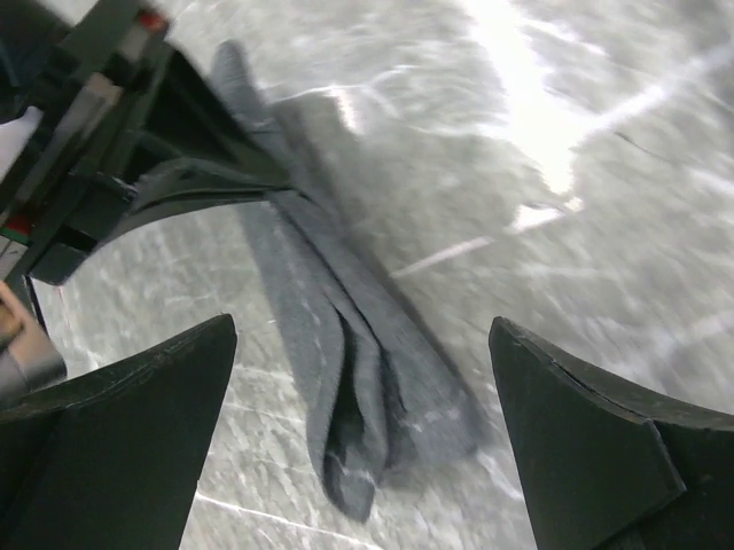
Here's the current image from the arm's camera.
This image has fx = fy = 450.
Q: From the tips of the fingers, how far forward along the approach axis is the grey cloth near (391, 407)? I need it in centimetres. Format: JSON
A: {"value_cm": 2.6}
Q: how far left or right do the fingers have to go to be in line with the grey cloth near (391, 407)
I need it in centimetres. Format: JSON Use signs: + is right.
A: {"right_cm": 1.4}
